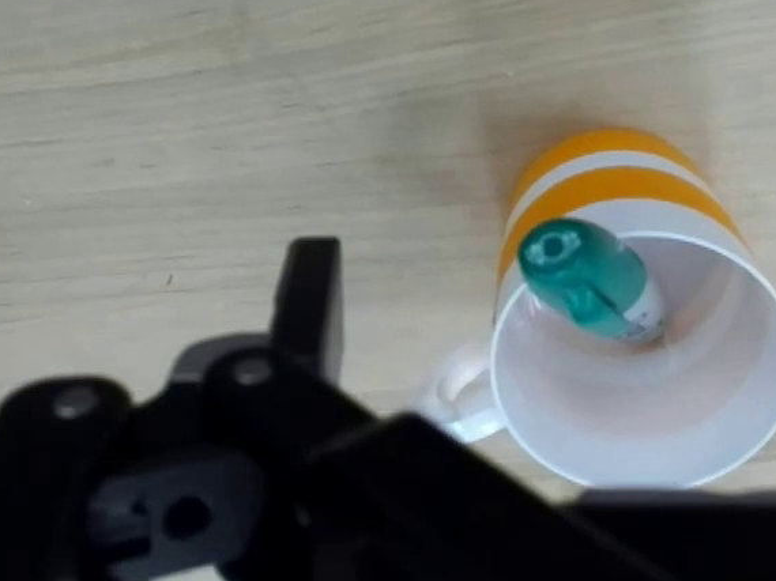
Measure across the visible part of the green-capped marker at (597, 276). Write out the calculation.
Actual size ≈ 1.9 cm
Opposite edges: (568, 320), (623, 239)
Size in pixels = √((623 - 568)² + (320 - 239)²) = 98 px
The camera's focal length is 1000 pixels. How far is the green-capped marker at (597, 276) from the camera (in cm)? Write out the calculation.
Depth = focal length × actual size / size in pixels = 1000 × 1.9 / 98 = 19.4 cm
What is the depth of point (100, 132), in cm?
31.4
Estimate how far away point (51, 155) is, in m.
0.318
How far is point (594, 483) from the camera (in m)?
0.250
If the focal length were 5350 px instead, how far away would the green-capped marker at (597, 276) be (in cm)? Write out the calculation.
Depth = focal length × actual size / size in pixels = 5350 × 1.9 / 98 = 103.7 cm
